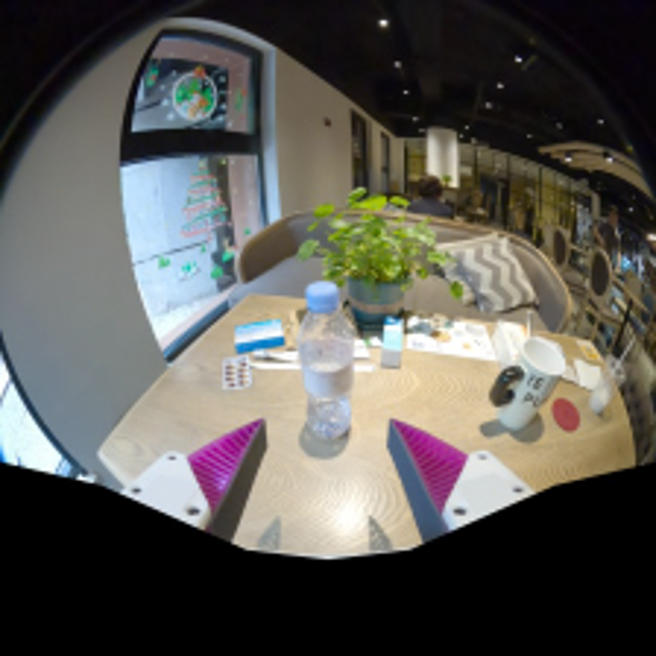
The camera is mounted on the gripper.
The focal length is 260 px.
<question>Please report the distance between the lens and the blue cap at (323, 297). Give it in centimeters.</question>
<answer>24.4 cm</answer>
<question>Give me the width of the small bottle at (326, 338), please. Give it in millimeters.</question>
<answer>57 mm</answer>
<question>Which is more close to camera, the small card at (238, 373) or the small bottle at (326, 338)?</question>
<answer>the small bottle</answer>
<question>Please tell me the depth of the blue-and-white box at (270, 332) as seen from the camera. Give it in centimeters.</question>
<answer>52.9 cm</answer>
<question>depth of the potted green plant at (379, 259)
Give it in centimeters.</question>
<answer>47.8 cm</answer>
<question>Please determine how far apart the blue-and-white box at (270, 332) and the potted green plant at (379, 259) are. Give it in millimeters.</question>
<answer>267 mm</answer>
